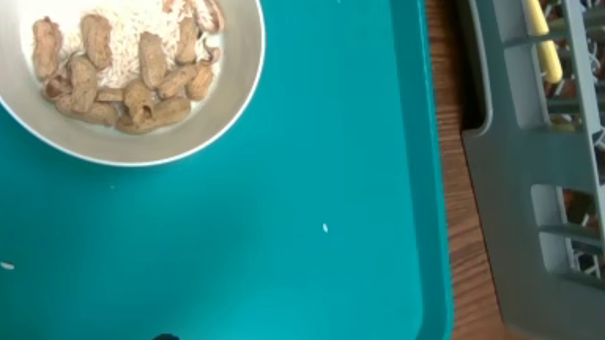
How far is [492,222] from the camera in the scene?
348mm

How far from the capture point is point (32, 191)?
26.8 centimetres

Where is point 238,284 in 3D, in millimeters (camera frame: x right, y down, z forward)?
(-37, 67, 304)

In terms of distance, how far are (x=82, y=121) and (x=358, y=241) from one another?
173 millimetres

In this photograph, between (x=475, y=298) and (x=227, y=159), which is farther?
(x=475, y=298)

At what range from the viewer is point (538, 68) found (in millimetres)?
284

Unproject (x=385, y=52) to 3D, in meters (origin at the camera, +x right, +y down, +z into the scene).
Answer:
(0.053, -0.074, 0.322)

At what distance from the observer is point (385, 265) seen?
33.4cm

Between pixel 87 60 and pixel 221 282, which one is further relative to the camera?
pixel 221 282

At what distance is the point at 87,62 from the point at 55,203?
7.4 centimetres

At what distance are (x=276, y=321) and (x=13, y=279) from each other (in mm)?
143

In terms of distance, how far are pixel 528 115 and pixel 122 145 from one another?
22.4 centimetres

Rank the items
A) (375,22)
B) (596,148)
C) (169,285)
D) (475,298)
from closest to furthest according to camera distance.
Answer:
(596,148), (169,285), (375,22), (475,298)

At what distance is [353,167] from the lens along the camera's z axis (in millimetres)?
321

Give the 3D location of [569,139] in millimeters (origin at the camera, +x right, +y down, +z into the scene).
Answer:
(145, -17, 266)

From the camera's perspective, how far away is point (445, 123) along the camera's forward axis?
34.4cm

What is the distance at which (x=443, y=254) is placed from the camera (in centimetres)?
33.2

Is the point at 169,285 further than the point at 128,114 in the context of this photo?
Yes

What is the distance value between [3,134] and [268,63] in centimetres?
13.9

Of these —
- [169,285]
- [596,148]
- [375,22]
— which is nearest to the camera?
[596,148]

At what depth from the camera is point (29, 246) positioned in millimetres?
269

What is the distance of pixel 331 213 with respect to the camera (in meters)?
0.32

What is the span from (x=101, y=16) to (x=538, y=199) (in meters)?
0.26
